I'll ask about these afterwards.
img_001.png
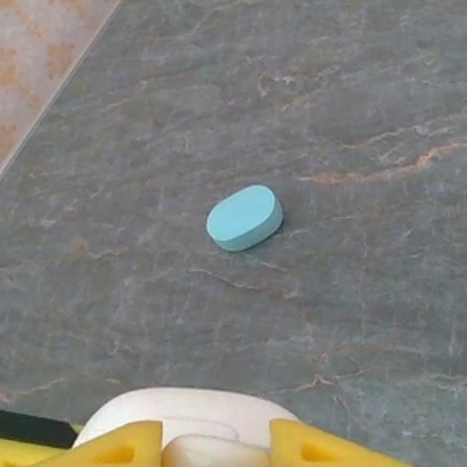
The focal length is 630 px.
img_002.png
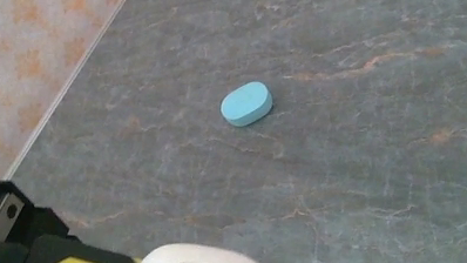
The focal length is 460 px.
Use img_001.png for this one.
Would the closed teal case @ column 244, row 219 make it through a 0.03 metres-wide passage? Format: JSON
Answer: {"estimate": false}
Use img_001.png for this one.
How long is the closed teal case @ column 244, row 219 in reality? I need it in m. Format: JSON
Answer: {"estimate_m": 0.062}
